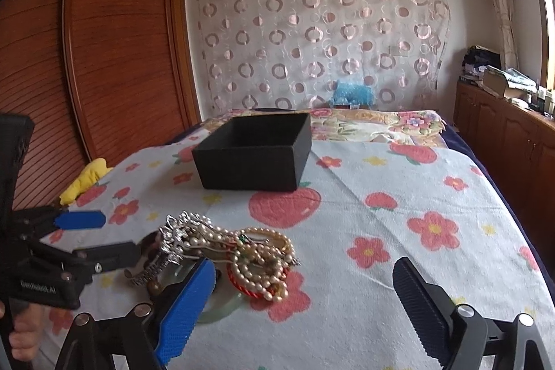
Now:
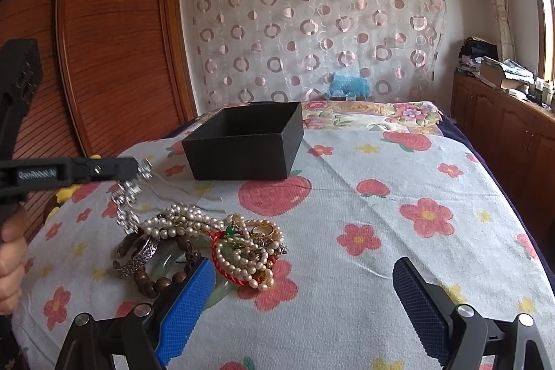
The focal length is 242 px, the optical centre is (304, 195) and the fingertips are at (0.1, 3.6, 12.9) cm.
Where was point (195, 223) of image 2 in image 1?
[207, 234]
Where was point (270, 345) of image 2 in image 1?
[284, 355]
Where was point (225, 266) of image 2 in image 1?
[239, 279]
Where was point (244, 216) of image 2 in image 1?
[255, 227]
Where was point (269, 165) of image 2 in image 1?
[279, 176]
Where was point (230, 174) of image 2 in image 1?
[239, 184]
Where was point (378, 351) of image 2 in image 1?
[388, 360]
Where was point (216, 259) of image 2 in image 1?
[230, 272]
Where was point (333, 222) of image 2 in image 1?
[343, 235]
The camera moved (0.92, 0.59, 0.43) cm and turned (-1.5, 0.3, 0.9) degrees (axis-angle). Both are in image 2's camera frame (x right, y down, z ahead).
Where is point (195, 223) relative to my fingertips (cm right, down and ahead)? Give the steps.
In image 1: (207, 234)
Lens distortion: too large to triangulate
Estimated depth ≈ 19.6 cm
Right of the camera ≈ -9.5 cm
Down from the camera ≈ 2.5 cm
Offset = (right, down, depth) − fingertips = (-9.5, 2.5, 19.6) − (0.1, 3.6, 12.9) = (-9.6, -1.1, 6.7) cm
Between the fingers? no
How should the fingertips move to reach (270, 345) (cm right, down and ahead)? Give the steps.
In image 1: (284, 355)
Lens distortion: too large to triangulate
Estimated depth ≈ 12.7 cm
Right of the camera ≈ -2.1 cm
Down from the camera ≈ 9.2 cm
Offset = (right, down, depth) − fingertips = (-2.1, 9.2, 12.7) − (0.1, 3.6, 12.9) = (-2.2, 5.6, -0.2) cm
Between the fingers? no
